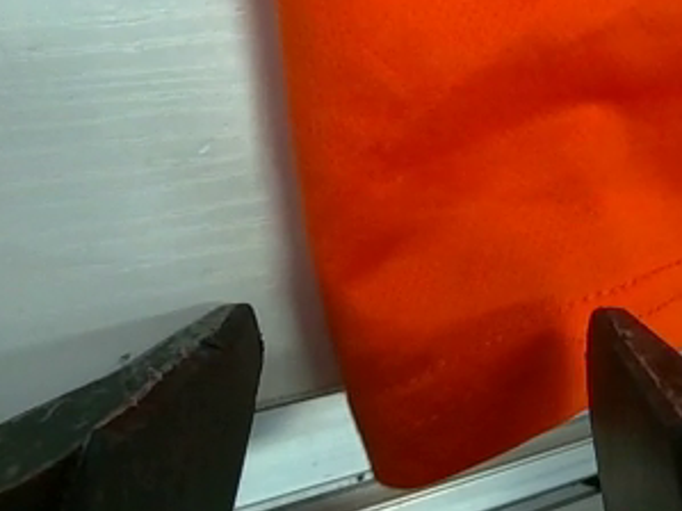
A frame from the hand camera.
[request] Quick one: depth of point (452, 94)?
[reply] About 14.9 cm from the camera.
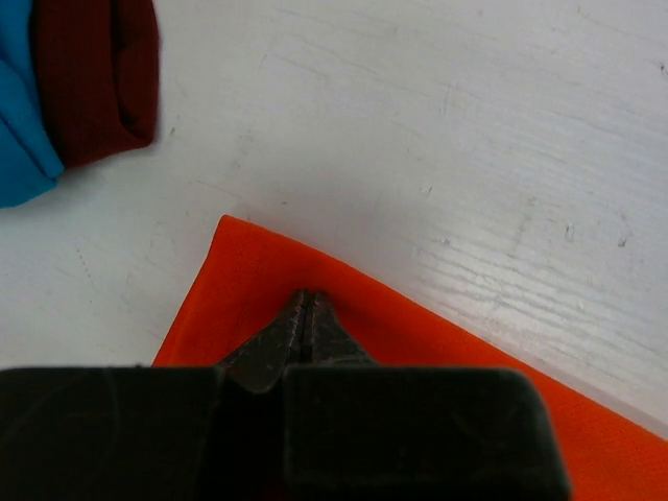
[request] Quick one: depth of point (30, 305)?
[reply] About 17.4 cm from the camera.
